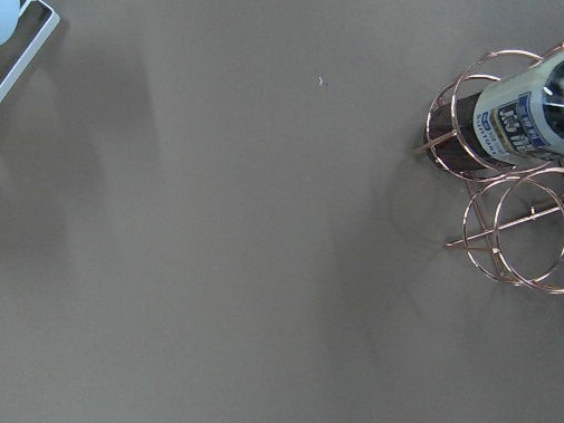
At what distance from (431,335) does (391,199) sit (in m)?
0.126

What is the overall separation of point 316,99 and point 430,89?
103 mm

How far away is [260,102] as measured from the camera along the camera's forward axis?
469 millimetres

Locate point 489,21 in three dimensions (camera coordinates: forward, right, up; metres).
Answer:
(0.480, 0.189, 0.173)

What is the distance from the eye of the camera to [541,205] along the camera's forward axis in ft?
1.559

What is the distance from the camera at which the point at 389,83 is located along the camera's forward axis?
47.4cm

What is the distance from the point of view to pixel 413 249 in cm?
46.8

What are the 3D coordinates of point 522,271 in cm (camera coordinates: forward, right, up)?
(47.1, 21.5, -5.4)

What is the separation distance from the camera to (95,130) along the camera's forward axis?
0.463 meters

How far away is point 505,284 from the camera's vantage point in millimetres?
470

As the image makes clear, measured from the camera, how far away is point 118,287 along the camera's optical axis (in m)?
0.456

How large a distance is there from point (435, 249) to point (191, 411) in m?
0.259

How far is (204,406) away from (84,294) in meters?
0.146

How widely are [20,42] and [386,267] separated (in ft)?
1.264

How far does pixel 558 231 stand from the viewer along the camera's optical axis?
1.556 ft

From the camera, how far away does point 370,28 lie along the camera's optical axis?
47.6 centimetres

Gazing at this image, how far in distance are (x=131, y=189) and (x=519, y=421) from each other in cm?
40.3

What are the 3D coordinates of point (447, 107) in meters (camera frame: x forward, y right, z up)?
(0.420, 0.132, 0.083)
